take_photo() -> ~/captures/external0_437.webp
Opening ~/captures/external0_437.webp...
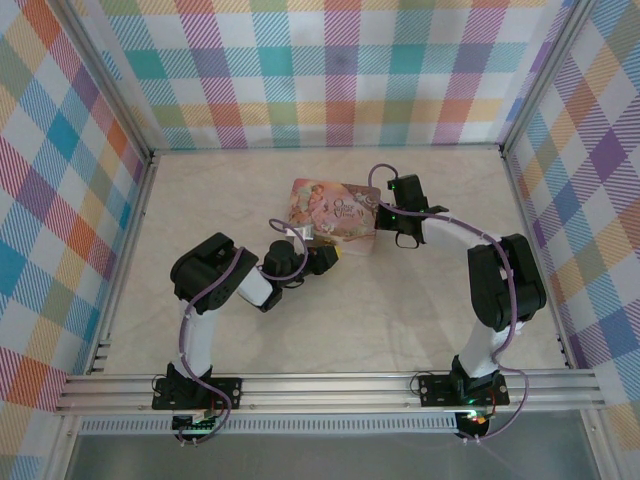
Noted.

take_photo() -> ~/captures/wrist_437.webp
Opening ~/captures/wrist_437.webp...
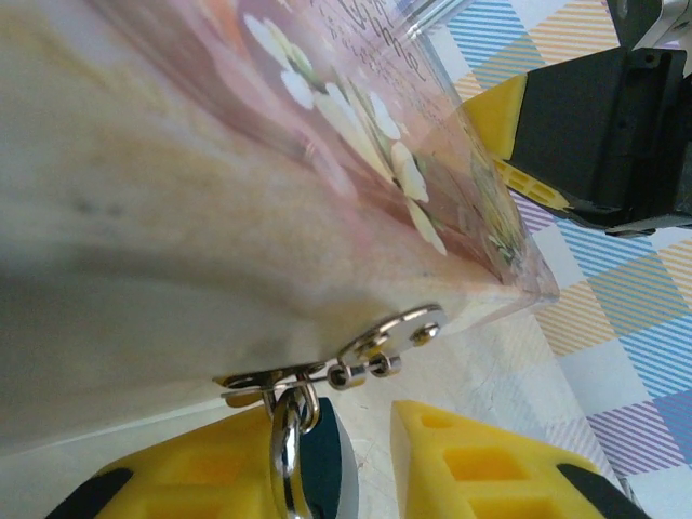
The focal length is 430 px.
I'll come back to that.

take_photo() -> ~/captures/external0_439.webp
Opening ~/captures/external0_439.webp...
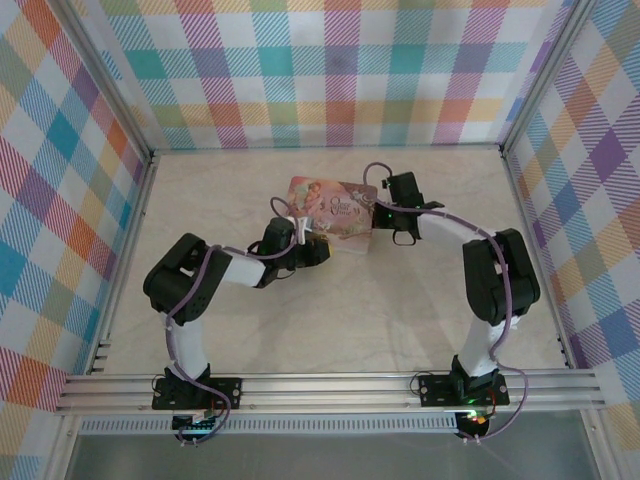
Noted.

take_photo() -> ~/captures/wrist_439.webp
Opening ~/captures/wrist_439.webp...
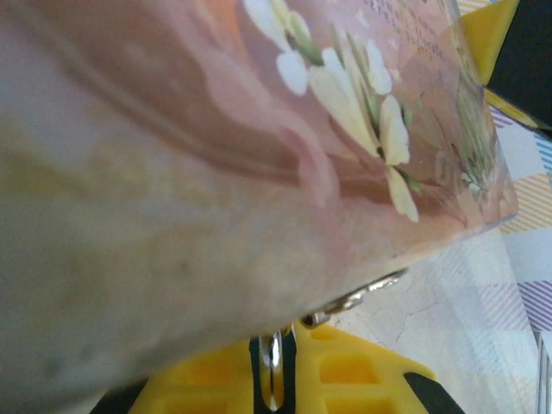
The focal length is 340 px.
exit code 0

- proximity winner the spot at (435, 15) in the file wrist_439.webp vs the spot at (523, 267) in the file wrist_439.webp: spot at (435, 15) in the file wrist_439.webp
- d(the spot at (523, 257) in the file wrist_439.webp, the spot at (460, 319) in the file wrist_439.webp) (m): 0.371
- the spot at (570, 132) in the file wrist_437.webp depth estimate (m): 0.161
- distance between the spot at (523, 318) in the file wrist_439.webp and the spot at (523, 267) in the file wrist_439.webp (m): 0.105
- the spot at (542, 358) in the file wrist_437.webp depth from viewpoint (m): 0.486
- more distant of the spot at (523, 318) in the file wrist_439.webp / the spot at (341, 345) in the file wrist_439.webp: spot at (523, 318) in the file wrist_439.webp
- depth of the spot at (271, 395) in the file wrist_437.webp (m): 0.076
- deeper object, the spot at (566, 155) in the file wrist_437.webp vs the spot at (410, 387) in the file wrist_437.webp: spot at (410, 387) in the file wrist_437.webp
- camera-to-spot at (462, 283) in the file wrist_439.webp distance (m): 0.331
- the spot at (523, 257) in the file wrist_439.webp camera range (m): 0.569
